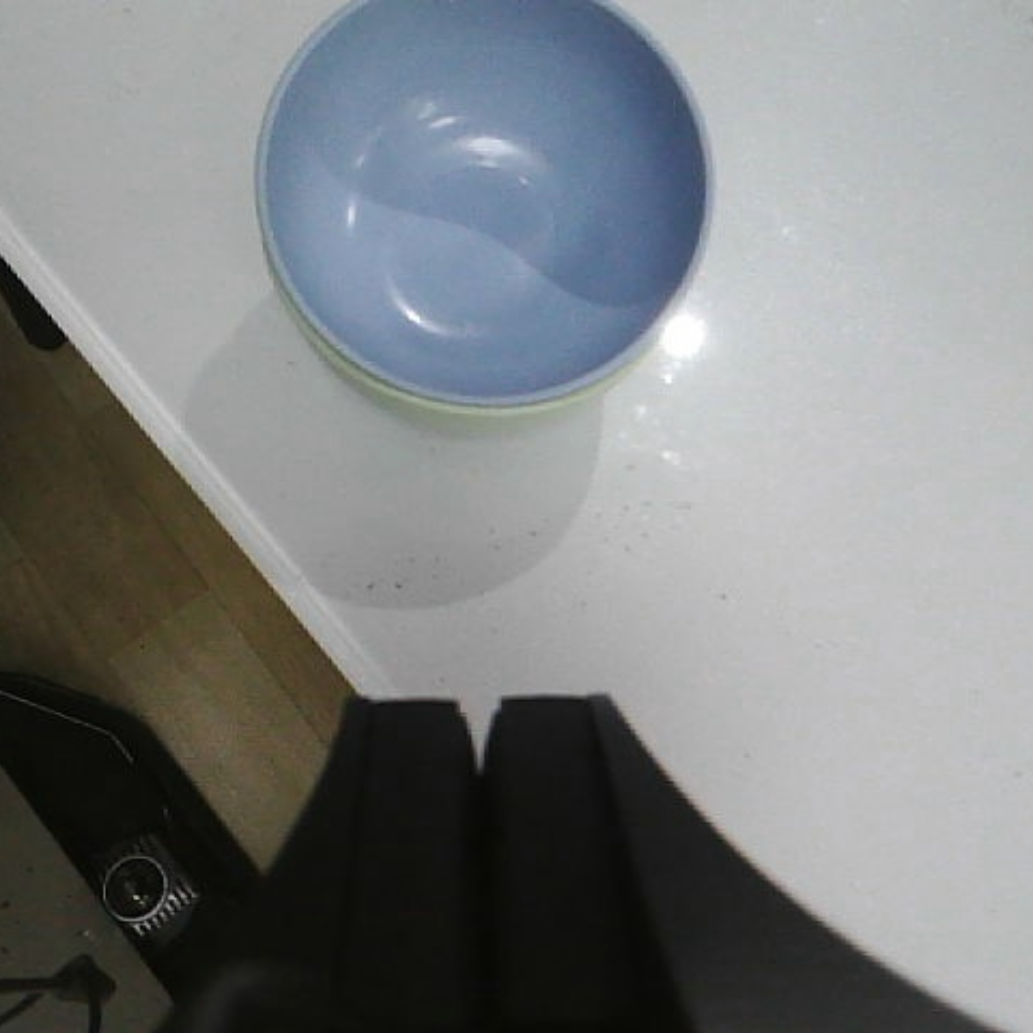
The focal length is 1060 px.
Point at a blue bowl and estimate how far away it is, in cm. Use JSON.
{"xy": [483, 166], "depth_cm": 36.7}
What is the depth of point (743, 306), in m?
0.390
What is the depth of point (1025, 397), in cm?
38.5
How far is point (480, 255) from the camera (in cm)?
36.5
